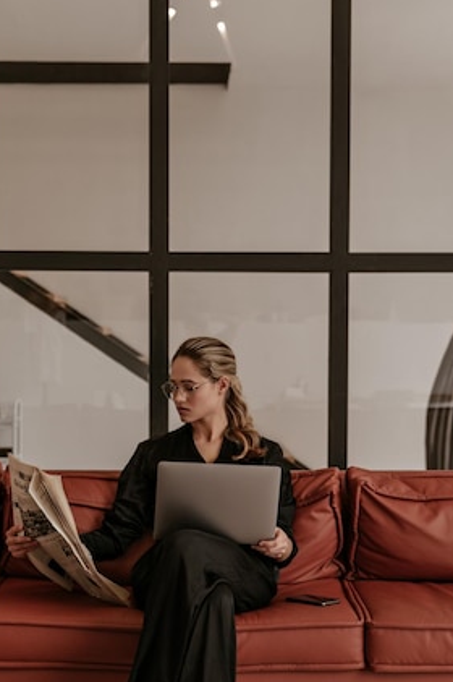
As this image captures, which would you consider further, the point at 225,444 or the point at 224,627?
the point at 225,444

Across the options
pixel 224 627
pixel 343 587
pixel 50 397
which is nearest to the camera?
pixel 224 627

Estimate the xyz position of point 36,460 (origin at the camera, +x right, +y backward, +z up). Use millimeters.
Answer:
(-730, -4343, -460)

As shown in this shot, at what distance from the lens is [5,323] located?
4352 mm

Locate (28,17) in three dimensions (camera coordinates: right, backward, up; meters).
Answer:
(-0.75, -4.35, 1.22)

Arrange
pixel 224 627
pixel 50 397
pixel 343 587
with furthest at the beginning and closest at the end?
pixel 50 397
pixel 343 587
pixel 224 627

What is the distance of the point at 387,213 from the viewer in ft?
14.4

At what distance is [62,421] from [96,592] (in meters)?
1.27

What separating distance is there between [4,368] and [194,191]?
995 mm

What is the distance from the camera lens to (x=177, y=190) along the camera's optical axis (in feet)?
14.3

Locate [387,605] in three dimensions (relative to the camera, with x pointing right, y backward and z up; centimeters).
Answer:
(44, -311, -72)

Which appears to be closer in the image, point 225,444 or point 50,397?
point 225,444

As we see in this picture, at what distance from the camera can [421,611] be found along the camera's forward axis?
120 inches

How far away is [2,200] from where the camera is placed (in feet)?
14.2

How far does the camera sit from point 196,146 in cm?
437

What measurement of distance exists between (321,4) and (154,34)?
64 cm

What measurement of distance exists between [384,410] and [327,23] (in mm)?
1481

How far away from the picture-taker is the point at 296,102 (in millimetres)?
4379

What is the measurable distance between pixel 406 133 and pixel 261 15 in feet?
2.33

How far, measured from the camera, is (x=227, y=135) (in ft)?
14.3

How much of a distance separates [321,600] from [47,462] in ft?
5.14

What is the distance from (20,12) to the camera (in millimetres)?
4348

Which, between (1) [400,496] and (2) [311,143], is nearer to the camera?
(1) [400,496]
